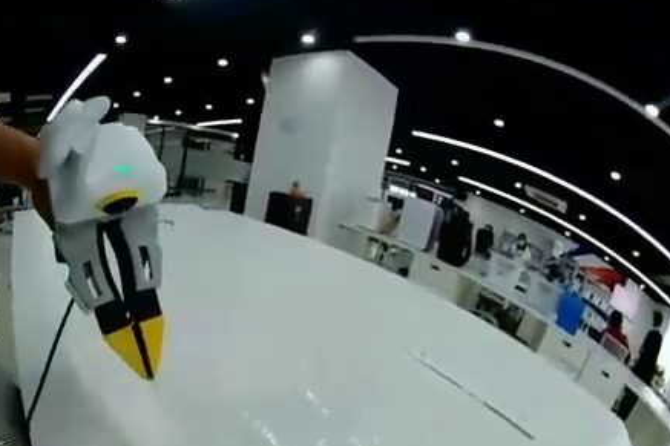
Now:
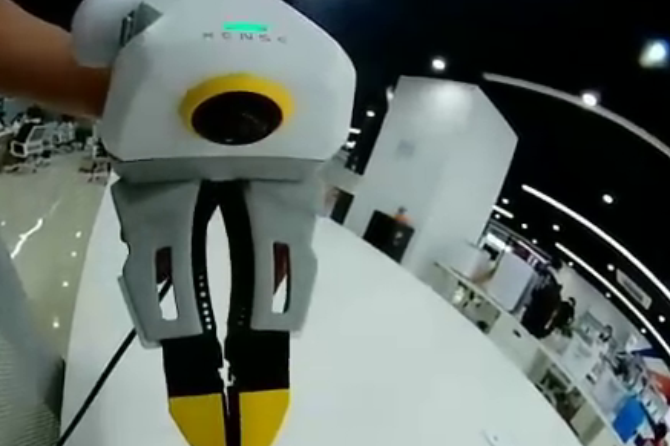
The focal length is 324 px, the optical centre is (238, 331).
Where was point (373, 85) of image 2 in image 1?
[248, 72]
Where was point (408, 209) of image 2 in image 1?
[302, 182]
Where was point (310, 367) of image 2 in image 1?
[230, 334]
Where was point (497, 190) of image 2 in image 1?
[387, 143]
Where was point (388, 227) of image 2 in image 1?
[286, 204]
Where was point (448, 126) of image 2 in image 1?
[327, 95]
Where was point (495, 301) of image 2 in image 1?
[407, 244]
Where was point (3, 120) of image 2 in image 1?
out of view
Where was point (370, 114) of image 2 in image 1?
[249, 101]
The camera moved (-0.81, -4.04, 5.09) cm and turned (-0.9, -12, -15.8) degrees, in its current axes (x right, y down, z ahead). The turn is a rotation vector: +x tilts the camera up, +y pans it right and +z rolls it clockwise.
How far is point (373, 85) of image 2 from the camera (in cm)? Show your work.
In image 1: (248, 72)
Lens distortion: too large to triangulate
Depth ≈ 287.9 cm
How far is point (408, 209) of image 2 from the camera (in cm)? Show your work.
In image 1: (302, 182)
Lens distortion: too large to triangulate
Depth ≈ 227.9 cm
